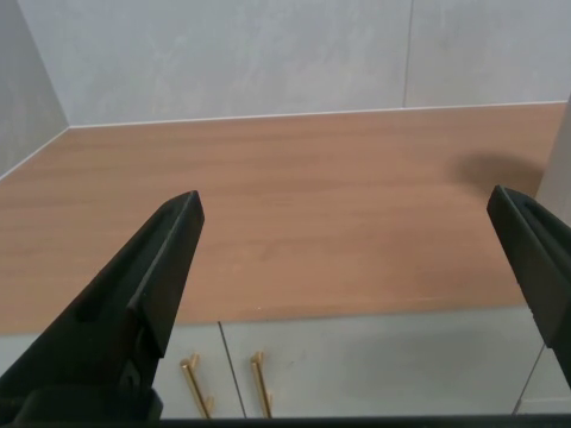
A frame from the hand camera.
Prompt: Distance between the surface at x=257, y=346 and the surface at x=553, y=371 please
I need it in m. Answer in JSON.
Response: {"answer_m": 0.394}

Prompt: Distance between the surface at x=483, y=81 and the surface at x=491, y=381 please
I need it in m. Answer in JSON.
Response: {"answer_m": 0.663}

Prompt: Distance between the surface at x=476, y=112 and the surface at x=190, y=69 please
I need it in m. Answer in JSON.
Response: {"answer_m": 0.637}

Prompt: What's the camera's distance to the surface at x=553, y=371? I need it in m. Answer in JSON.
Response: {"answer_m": 0.476}

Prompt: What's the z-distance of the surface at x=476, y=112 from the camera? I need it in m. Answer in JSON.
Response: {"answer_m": 0.843}

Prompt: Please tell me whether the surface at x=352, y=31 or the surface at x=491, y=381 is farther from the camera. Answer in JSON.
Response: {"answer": "surface at x=352, y=31"}

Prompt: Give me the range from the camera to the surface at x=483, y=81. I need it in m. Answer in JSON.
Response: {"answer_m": 0.846}

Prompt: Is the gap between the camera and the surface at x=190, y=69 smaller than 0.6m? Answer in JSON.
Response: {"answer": false}

